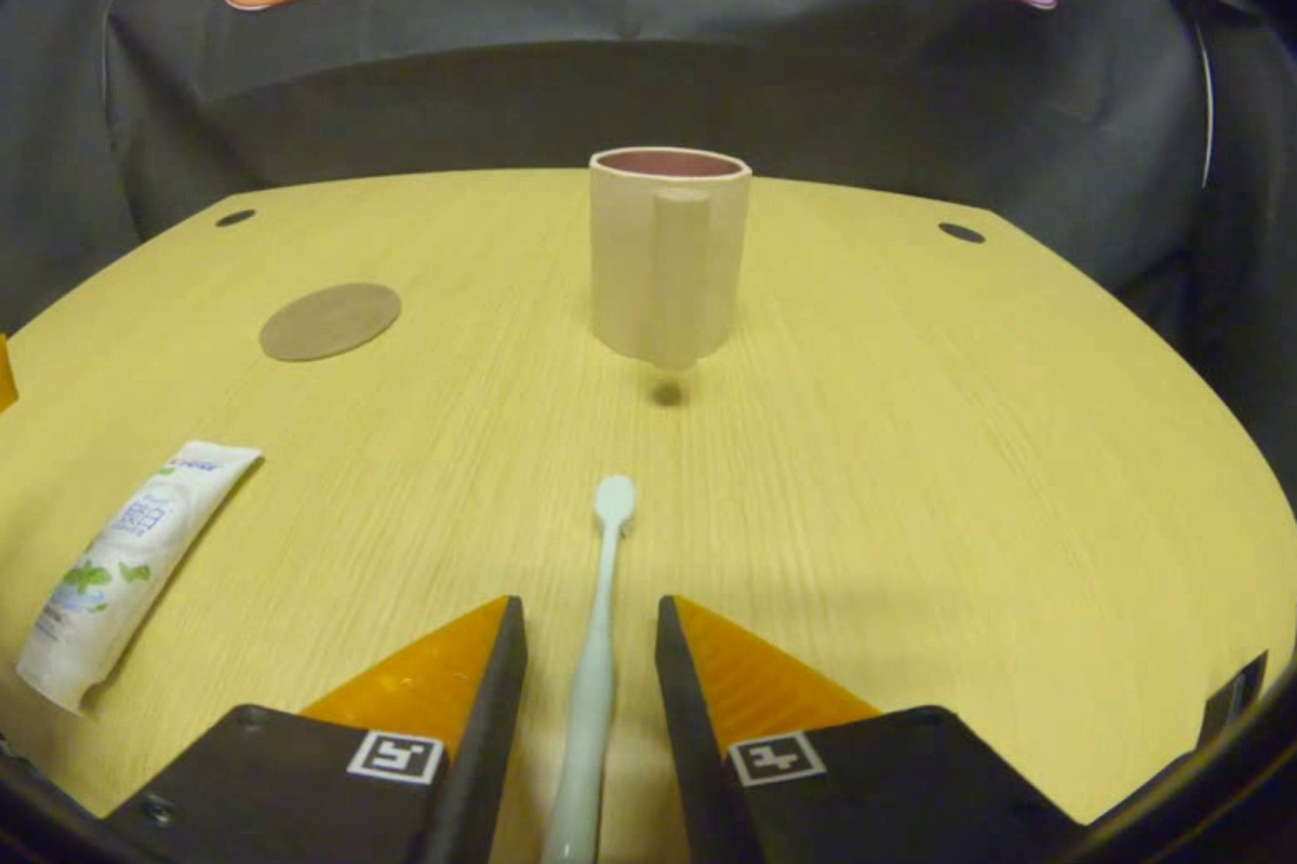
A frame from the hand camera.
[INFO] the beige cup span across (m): 0.07
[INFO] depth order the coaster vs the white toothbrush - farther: coaster
